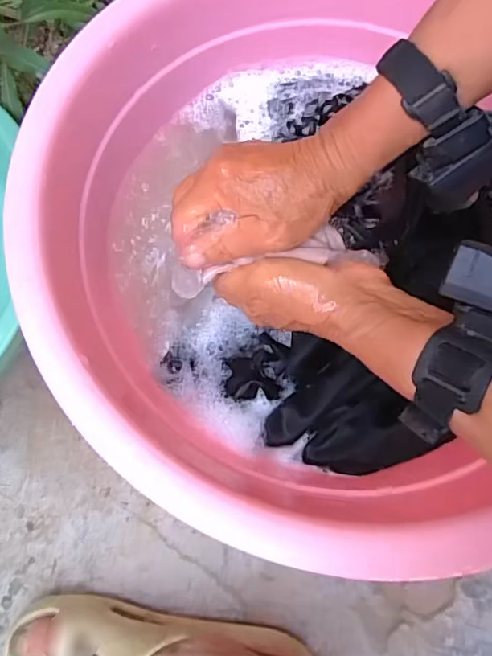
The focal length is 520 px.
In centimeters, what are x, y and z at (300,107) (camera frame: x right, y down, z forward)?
(5.4, -22.2, 50.0)

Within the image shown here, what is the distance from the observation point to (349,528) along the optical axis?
0.323 metres

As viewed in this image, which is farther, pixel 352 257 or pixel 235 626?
pixel 235 626

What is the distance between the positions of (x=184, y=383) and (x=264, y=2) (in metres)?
0.351

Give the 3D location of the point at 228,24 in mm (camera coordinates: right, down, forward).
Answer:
(-16, -282, 450)

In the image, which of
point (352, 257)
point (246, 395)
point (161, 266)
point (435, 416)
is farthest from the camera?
point (161, 266)

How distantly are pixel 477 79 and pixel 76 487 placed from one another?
452mm

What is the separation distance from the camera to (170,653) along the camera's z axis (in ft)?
1.351

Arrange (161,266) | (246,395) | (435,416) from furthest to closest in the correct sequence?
(161,266), (246,395), (435,416)

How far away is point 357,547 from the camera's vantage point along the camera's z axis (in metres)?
0.317

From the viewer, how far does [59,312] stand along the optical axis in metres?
0.338

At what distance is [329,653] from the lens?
1.624 ft

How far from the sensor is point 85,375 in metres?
0.328

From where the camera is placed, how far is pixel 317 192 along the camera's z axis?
1.027ft

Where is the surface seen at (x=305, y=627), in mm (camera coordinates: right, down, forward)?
(49, 255, 488)

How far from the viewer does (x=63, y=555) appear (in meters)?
0.481

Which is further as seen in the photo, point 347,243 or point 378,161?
point 347,243

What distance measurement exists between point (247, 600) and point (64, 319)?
12.03 inches

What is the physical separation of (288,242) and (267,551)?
18.0 centimetres

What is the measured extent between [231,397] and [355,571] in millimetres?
155

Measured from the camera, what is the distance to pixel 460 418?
28.3 cm

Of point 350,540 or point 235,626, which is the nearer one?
point 350,540

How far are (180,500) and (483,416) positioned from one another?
0.170 metres
